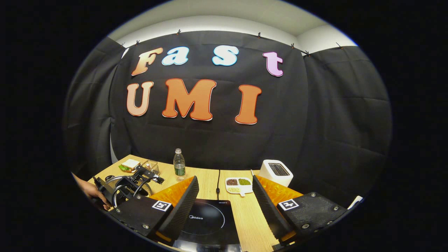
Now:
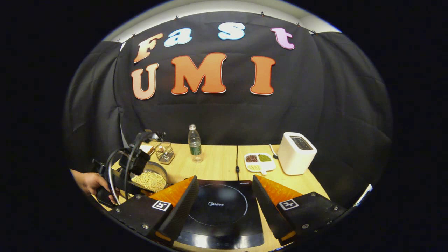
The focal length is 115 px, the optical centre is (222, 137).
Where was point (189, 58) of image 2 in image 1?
[182, 82]
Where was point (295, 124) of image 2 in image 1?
[277, 151]
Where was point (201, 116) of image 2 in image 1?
[187, 140]
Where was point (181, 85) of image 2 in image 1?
[171, 109]
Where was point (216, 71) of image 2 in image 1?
[205, 99]
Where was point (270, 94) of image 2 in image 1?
[253, 123]
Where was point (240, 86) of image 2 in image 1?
[226, 115]
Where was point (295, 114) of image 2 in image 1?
[277, 142]
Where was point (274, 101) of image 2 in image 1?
[257, 130]
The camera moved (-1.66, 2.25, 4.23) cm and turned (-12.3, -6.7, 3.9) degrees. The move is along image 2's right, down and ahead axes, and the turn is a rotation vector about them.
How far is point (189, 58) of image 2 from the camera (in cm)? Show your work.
In image 1: (182, 82)
Lens distortion: too large to triangulate
Estimated depth ≈ 48.8 cm
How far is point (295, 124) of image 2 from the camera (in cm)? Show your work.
In image 1: (277, 151)
Lens distortion: too large to triangulate
Estimated depth ≈ 67.5 cm
